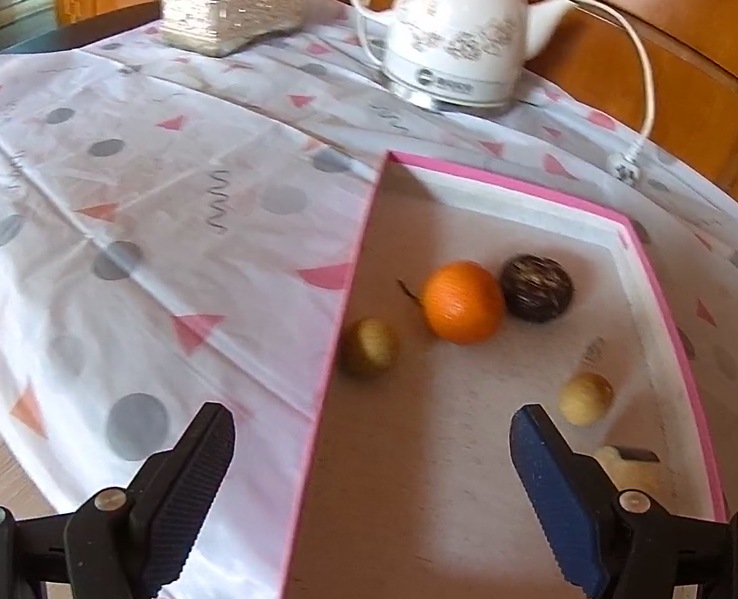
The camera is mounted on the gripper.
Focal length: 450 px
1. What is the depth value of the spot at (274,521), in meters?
0.154 m.
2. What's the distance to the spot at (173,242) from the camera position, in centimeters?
23.9 cm.
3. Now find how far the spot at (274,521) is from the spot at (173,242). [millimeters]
164 mm.
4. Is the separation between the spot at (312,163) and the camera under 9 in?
No.
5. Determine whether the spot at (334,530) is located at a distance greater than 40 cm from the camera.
No.
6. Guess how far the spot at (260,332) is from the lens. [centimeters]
20.8 cm.
